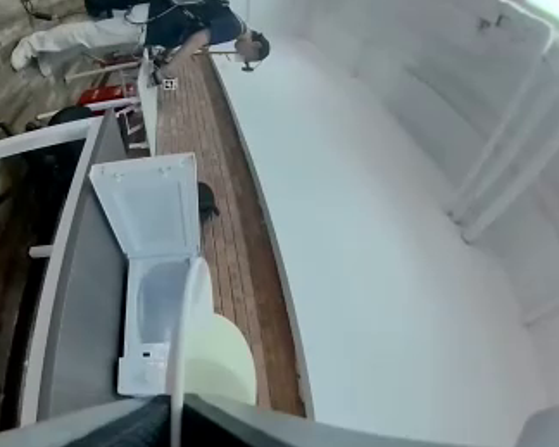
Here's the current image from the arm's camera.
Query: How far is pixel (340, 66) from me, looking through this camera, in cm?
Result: 369.9
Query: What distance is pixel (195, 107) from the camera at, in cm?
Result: 250.5
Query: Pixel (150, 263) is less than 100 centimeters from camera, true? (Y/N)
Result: Y
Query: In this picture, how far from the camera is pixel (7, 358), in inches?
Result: 25.6
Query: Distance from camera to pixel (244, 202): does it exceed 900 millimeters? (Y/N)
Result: Y
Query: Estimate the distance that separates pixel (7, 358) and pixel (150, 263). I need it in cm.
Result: 95.0
